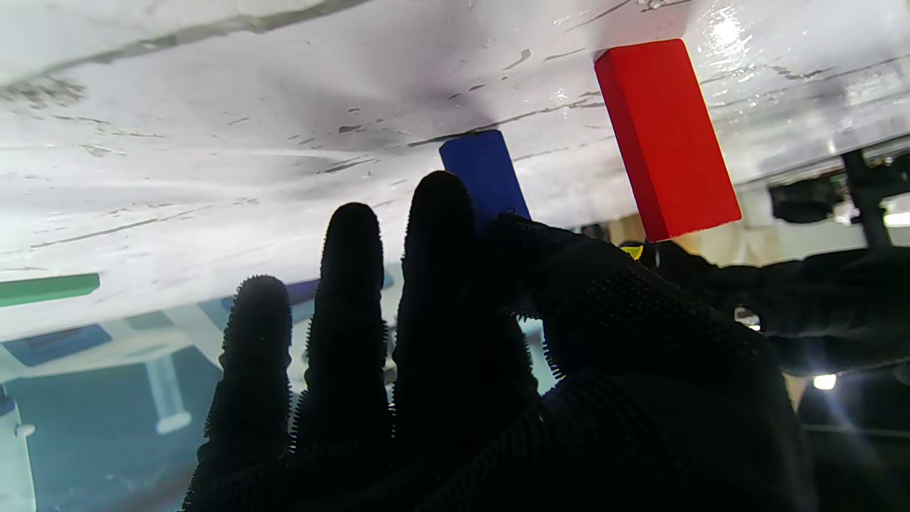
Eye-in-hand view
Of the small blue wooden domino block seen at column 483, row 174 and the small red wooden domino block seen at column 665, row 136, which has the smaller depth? small red wooden domino block
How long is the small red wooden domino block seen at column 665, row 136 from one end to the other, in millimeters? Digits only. 44
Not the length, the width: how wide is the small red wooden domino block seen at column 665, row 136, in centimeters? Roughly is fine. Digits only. 2
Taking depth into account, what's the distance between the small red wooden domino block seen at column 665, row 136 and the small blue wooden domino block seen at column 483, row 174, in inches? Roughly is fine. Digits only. 2
